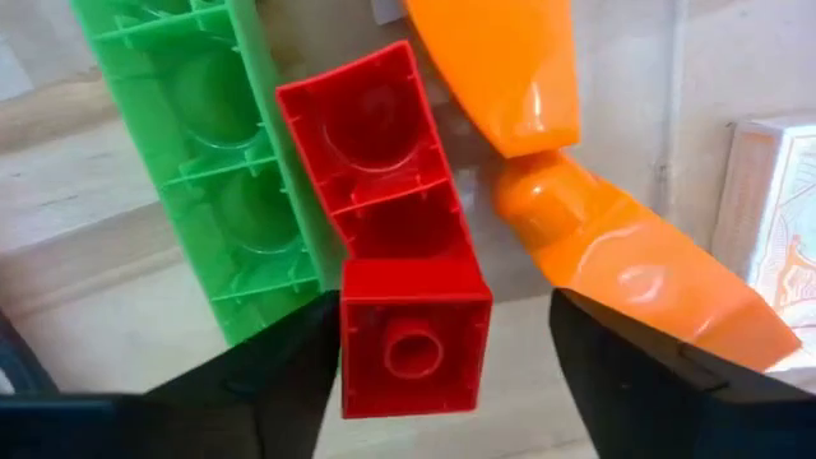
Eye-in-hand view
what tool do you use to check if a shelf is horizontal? a spirit level
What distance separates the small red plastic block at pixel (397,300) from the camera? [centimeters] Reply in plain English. 8.2 centimeters or so.
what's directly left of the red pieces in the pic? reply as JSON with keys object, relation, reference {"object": "green plastic piece with hollow cells", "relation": "left of", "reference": "red pieces"}
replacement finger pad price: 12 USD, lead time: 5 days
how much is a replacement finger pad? 12 USD
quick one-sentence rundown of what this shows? A close-up looking down at colourful hollow plastic pieces on a pale wood-grain surface, with a red one between two dark gripper fingers and part of a small printed box at the right.
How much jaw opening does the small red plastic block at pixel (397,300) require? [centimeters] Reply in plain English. Around 3.0 centimeters across.
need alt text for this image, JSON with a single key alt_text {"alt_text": "Black gripper fingers around a red plastic block, with green, red and orange plastic pieces on a light wood-grain surface"}
